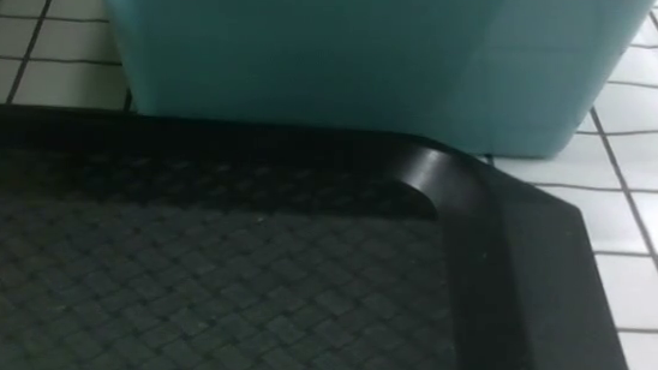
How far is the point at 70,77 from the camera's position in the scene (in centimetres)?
45.5

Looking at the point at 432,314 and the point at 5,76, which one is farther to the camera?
the point at 5,76

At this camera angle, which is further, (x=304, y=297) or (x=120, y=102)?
(x=120, y=102)

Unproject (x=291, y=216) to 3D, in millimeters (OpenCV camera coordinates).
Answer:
(-13, 11, 378)

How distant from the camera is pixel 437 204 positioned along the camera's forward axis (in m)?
0.389

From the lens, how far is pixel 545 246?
1.089ft

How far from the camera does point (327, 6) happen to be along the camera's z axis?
37.0 cm

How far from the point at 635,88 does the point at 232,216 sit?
0.654 feet

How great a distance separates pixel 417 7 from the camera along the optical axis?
370 millimetres

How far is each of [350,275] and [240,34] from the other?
0.094m

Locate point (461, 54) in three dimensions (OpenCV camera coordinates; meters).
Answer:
(0.045, -0.045, 0.385)

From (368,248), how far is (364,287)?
21 millimetres

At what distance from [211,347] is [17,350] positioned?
0.057m

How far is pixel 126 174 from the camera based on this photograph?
0.393 metres

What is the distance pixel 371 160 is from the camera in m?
0.403

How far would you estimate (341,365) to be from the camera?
1.040 ft

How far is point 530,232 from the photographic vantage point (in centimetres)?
33.8

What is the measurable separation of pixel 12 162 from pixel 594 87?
212 millimetres

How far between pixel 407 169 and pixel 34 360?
15.6cm

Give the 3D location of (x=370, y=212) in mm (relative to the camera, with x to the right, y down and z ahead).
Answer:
(14, 10, 384)
